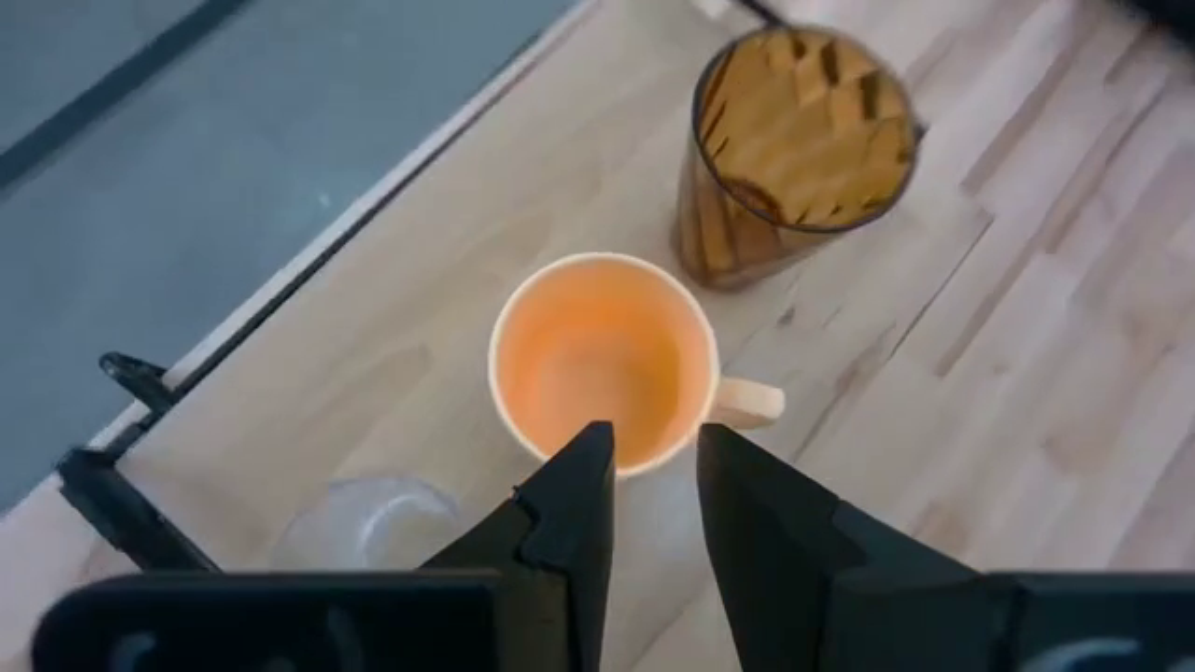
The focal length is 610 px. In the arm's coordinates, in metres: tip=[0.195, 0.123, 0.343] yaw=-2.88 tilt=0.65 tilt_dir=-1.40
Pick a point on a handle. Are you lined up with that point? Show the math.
Handle: at (749, 402)
Where the gripper would land if it went straight down: (597, 500)
Offset right in the picture ≈ 0.060 m
Offset up in the picture ≈ 0.038 m
Picture right, in the arm's axes = (cos(yaw), sin(yaw)) = (cos(-2.88), sin(-2.88)) = (-0.966, -0.259)
Picture up, in the arm's axes = (-sin(yaw), cos(yaw)) = (0.259, -0.966)
Move = offset right · picture right + offset up · picture up = 0.060 · (-0.966, -0.259) + 0.038 · (0.259, -0.966) = (-0.048, -0.052) m
New position = tip + move = (0.195, 0.123) + (-0.048, -0.052) = (0.147, 0.071) m
Distance to move = √((-0.048)² + (-0.052)²) = 0.071 m
Lined up (within 0.02 m)? 0.071 ≥ 0.02, so no
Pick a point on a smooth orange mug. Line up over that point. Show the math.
Smooth orange mug: at (604, 348)
Where the gripper would land if it went straight down: (597, 500)
Offset right in the picture ≈ -0.001 m
Offset up in the picture ≈ 0.061 m
Picture right, in the arm's axes = (cos(yaw), sin(yaw)) = (cos(-2.88), sin(-2.88)) = (-0.966, -0.259)
Picture up, in the arm's axes = (-sin(yaw), cos(yaw)) = (0.259, -0.966)
Move = offset right · picture right + offset up · picture up = -0.001 · (-0.966, -0.259) + 0.061 · (0.259, -0.966) = (0.017, -0.059) m
New position = tip + move = (0.195, 0.123) + (0.017, -0.059) = (0.212, 0.064) m
Distance to move = √(0.017² + (-0.059)²) = 0.061 m
Lined up before the move (within 0.02 m)? 0.061 ≥ 0.02, so no
